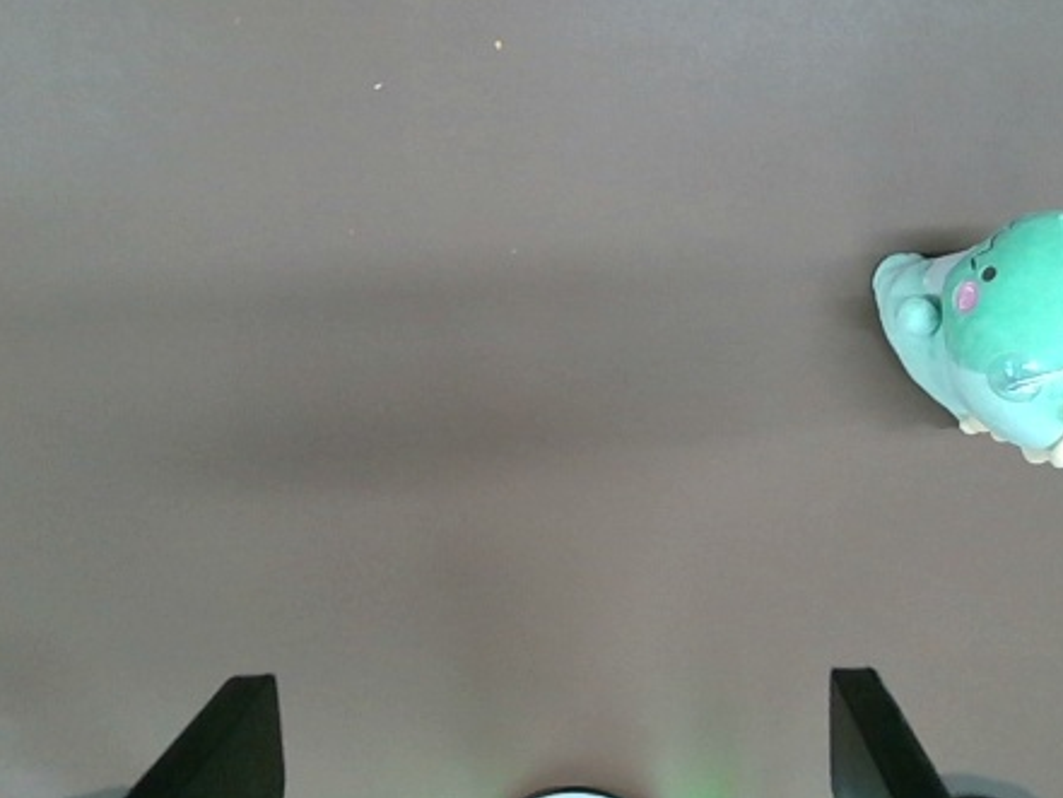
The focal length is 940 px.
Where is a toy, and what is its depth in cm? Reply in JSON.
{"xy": [1023, 331], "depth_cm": 46.4}
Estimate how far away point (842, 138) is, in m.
0.609
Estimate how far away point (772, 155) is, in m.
0.613
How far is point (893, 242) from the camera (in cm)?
62.5
